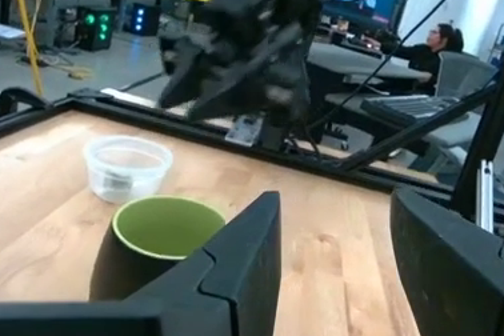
### What's the approach distance from the fingertips to the green mug at (x=163, y=226), in cm?
Approximately 20.1cm.

### In which lateral direction, left or right, does the green mug at (x=163, y=226) sit relative to the gripper?
Left.

### Do the fingers need to come up or go down in the wrist cam's view to aim at the green mug at (x=163, y=226)?
Down.

